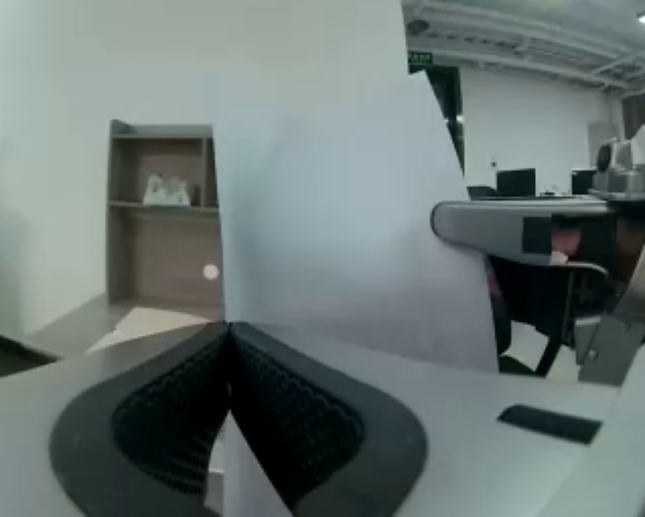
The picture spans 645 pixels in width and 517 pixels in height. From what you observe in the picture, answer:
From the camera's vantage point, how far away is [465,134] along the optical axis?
3637mm

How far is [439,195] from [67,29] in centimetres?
141.0

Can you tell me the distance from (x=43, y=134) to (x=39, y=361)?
981 millimetres

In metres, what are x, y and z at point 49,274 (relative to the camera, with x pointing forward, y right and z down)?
(0.907, -1.026, 0.133)

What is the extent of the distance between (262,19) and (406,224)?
101.3cm

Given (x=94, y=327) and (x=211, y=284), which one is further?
(x=211, y=284)

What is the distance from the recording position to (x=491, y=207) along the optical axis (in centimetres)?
17.8

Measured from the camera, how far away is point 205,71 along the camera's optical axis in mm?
828

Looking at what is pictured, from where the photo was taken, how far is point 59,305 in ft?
3.08

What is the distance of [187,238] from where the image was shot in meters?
0.95

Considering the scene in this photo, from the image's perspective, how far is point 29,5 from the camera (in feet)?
1.97

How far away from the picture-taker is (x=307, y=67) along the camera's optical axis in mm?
877

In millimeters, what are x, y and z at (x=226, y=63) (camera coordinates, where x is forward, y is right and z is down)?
(832, -291, -636)

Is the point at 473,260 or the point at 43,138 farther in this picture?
the point at 43,138

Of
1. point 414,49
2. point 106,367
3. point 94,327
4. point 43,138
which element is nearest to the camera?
point 106,367

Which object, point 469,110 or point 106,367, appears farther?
point 469,110

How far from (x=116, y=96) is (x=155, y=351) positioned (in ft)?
3.70

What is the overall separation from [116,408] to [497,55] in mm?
4649

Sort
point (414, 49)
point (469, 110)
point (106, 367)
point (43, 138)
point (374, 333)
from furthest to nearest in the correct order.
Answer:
1. point (469, 110)
2. point (414, 49)
3. point (43, 138)
4. point (374, 333)
5. point (106, 367)

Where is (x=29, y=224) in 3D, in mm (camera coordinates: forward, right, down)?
(848, -1124, -63)

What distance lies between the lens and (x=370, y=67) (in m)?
0.91

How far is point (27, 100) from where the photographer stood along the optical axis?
0.72m

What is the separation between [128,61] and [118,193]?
50.0cm
